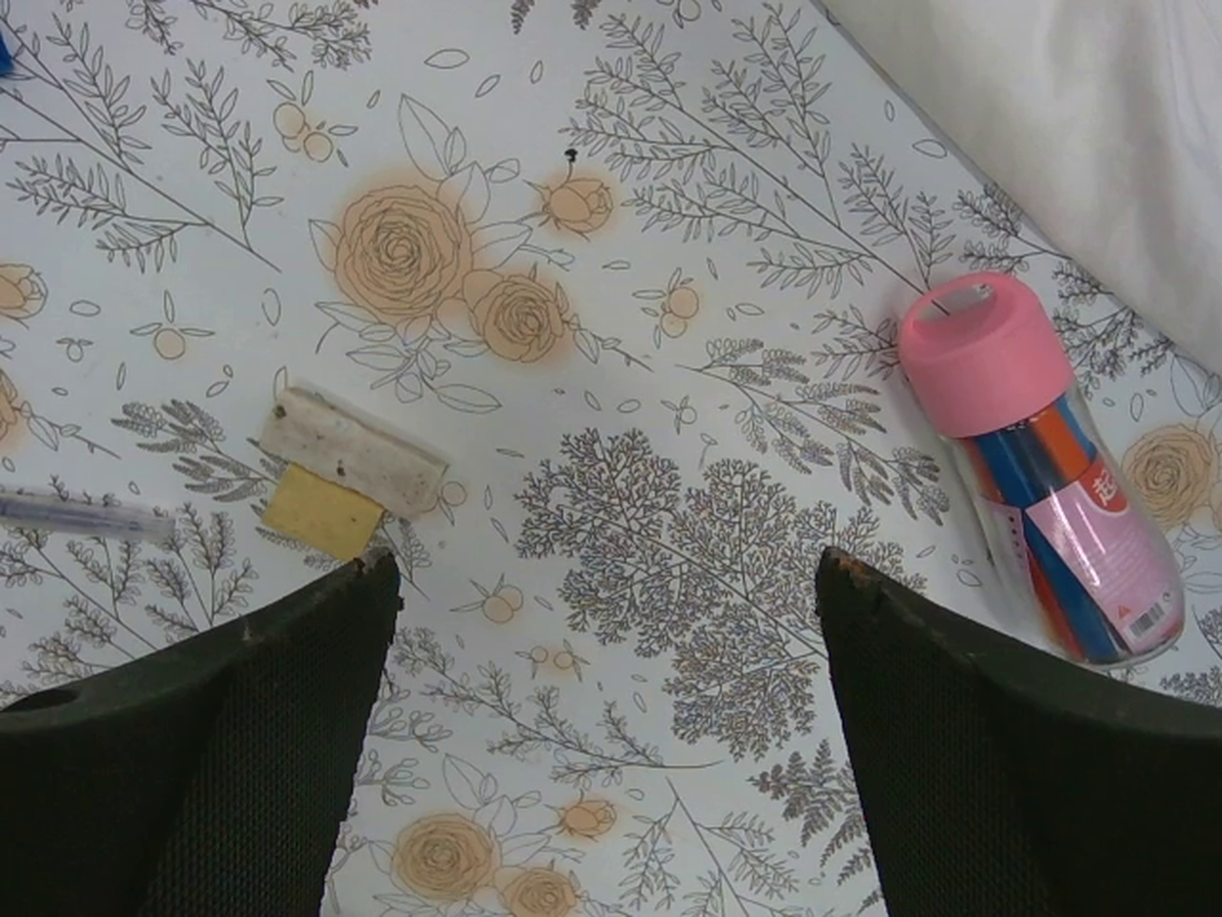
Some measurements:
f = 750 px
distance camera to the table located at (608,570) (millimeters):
261
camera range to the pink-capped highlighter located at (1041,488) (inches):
8.8
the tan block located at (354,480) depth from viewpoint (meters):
0.233
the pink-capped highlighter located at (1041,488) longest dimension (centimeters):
13.2
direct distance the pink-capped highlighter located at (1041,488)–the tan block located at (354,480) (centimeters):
21.0
